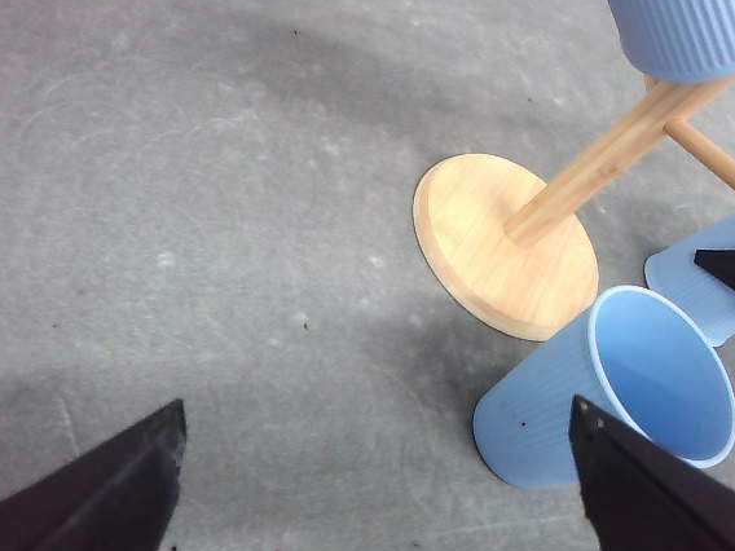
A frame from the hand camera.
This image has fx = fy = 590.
Prompt: How far is the spot at pixel (650, 202) from where the picture was taken?
Response: 546 millimeters

Prompt: Give me the range from the camera to the spot at pixel (395, 457).
Response: 305 millimeters

Prompt: How much distance separates the camera from the spot at pixel (672, 538)?
Response: 87 millimeters

Prompt: Tell me how far into the scene the spot at pixel (299, 382) sits, measured from the camera.
Response: 304 millimeters

Prompt: I want to know how far the spot at pixel (484, 454) is from the camera.
Response: 323 millimeters

Prompt: Where along the depth axis is the spot at pixel (197, 246), counting from the camera?
Response: 319 millimeters

